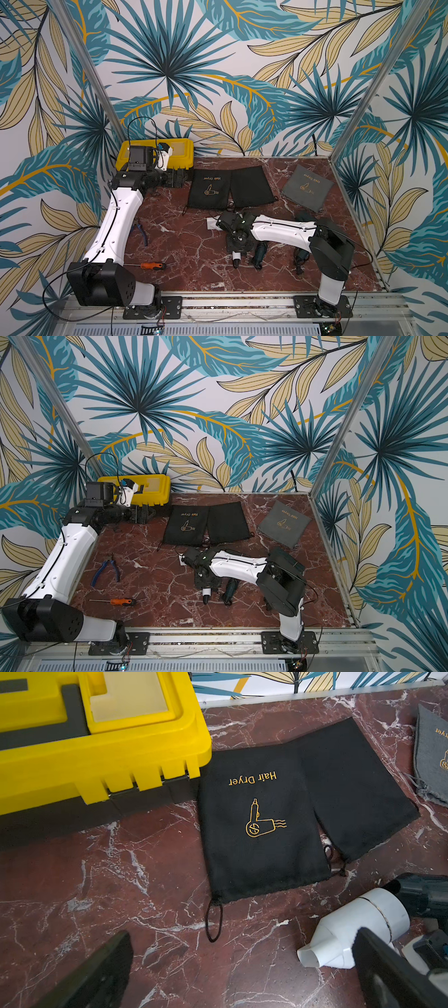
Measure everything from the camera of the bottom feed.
### Along the approach vector, what's the offset from the TCP to the white hair dryer at (x=371, y=920)?
About 0.145m along the axis.

### Whether the white hair dryer at (x=371, y=920) is to the gripper's right.
Yep

